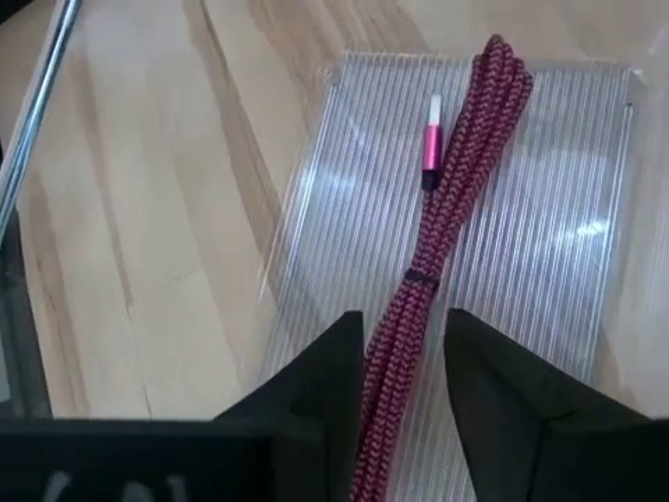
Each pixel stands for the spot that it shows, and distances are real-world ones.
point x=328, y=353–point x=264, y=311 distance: 114 millimeters
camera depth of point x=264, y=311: 189 millimeters
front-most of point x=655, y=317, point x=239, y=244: point x=655, y=317
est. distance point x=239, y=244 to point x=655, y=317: 160 millimeters
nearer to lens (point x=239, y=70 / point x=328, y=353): point x=328, y=353
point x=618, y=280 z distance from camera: 143 millimeters
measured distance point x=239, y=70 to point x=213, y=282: 103 millimeters
